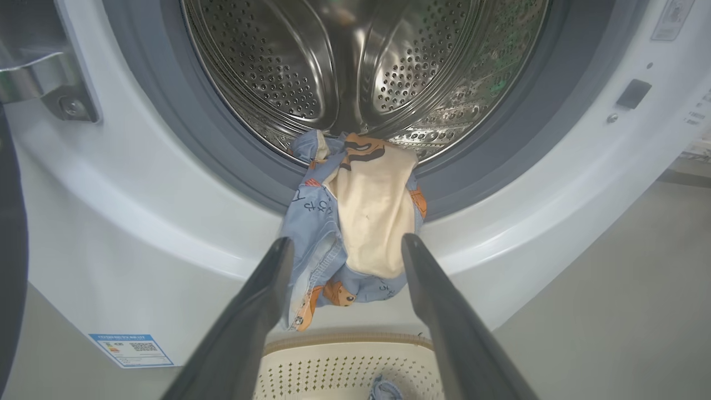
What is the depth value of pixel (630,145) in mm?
239
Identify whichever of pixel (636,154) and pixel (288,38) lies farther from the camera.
pixel (288,38)
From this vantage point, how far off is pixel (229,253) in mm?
252
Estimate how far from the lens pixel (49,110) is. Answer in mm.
138
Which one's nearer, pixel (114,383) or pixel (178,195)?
pixel (178,195)
